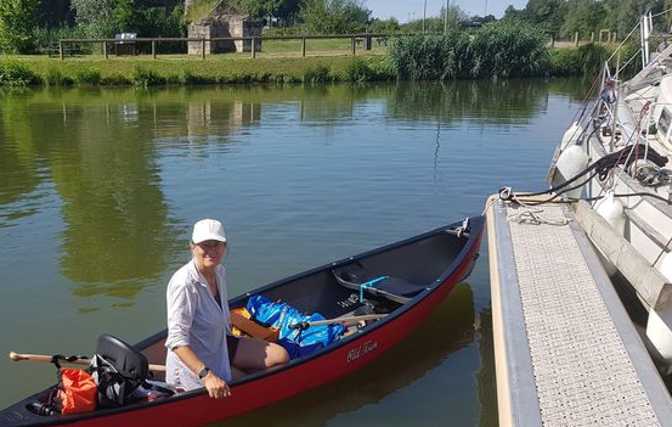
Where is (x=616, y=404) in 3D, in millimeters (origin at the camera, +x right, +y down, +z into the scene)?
(1897, 1289, 4484)

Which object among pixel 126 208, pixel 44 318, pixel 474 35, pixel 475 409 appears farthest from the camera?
pixel 474 35

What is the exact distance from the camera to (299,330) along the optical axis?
20.7 ft

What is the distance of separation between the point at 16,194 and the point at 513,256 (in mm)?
9954

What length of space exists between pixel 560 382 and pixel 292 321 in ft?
8.72

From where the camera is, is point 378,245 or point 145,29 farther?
point 145,29

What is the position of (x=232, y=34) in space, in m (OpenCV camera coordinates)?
(-7.14, -12.35, 45.24)

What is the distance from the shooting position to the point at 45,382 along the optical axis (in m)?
6.23

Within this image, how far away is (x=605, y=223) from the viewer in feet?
23.3

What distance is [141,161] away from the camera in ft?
52.1

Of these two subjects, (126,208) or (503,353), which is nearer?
(503,353)

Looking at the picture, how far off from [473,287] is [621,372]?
3.80 meters

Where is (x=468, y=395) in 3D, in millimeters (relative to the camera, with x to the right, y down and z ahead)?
(1257, 1730, 6283)

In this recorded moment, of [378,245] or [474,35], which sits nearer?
[378,245]

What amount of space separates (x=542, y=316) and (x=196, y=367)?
2993mm

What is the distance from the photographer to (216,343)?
4924mm

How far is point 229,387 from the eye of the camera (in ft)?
16.5

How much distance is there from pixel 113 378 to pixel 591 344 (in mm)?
3666

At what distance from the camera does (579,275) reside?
21.7 ft

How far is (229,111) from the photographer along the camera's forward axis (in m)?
25.4

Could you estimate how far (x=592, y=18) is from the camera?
203 feet

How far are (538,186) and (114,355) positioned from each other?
10.9m

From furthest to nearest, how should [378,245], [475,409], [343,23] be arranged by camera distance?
1. [343,23]
2. [378,245]
3. [475,409]
